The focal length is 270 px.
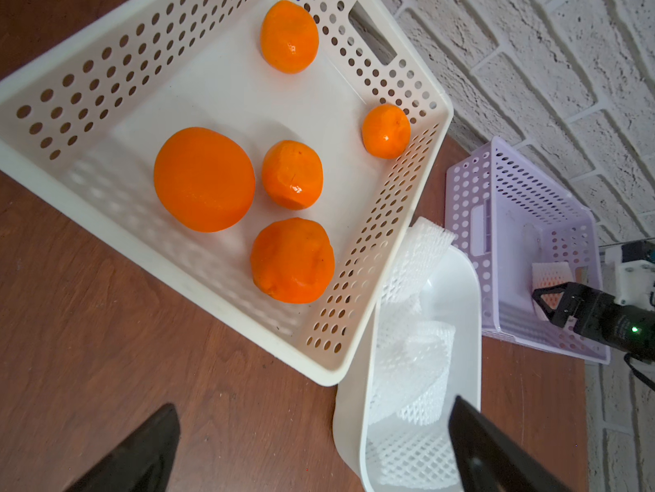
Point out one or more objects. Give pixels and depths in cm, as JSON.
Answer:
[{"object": "white tub", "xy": [460, 298], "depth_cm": 35.1}, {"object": "white basket", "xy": [70, 98], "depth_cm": 16.9}]

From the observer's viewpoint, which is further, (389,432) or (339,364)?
(389,432)

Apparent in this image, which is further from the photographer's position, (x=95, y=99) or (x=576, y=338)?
(x=576, y=338)

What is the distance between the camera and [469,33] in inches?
14.84

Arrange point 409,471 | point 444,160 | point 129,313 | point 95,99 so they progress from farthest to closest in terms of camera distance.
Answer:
1. point 444,160
2. point 409,471
3. point 129,313
4. point 95,99

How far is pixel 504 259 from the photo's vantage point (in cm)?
50.5

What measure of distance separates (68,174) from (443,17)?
1.459 feet

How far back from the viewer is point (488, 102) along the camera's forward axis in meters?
0.450

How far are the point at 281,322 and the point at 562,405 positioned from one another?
1.928ft

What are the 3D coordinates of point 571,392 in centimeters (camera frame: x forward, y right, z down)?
(55.4, 47.9, 27.0)

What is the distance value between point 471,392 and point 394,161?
0.910 ft

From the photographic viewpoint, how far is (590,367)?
0.644 metres

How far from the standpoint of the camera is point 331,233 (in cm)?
31.7

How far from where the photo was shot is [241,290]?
0.257 metres

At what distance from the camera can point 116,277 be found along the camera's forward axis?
0.211 metres

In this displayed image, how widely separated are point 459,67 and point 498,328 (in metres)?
0.343

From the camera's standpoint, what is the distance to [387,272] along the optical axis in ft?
0.813

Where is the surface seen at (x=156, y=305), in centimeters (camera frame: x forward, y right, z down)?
(22.1, -14.2, 4.6)
